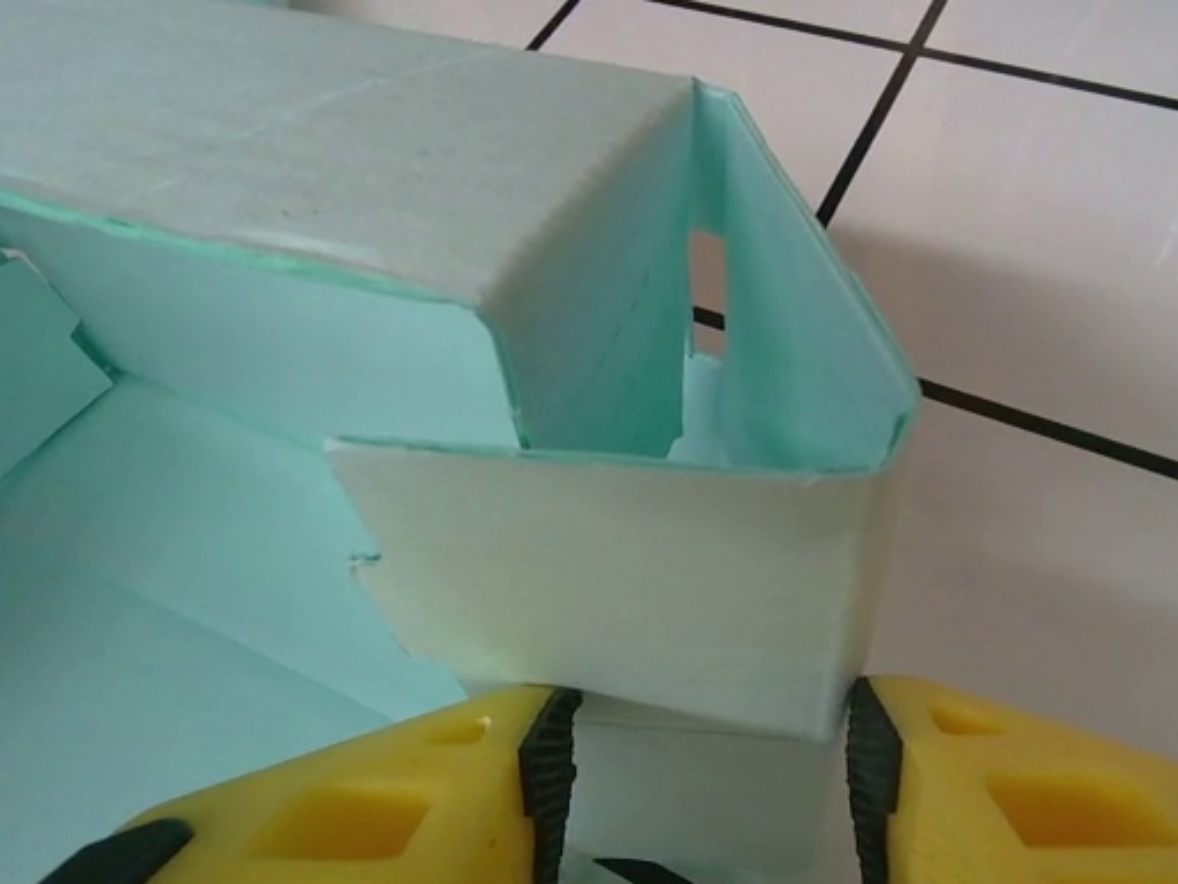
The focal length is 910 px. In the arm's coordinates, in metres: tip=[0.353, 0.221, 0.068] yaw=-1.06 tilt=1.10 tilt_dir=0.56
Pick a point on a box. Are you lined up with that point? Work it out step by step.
Box: at (644, 572)
Going straight down, the gripper lands at: (708, 730)
Offset right in the picture ~ -0.003 m
Offset up in the picture ~ 0.005 m
Picture right, in the arm's axes = (cos(yaw), sin(yaw)) = (cos(-1.06), sin(-1.06)) = (0.489, -0.872)
Picture up, in the arm's axes = (-sin(yaw), cos(yaw)) = (0.872, 0.489)
Move = offset right * picture right + offset up * picture up = -0.003 * (0.489, -0.872) + 0.005 * (0.872, 0.489) = (0.003, 0.005) m
New position = tip + move = (0.353, 0.221) + (0.003, 0.005) = (0.356, 0.226) m
Length of the move = sqrt(0.003**2 + 0.005**2) = 0.006 m
Lined up (within 0.02 m)? 0.006 < 0.02, so yes
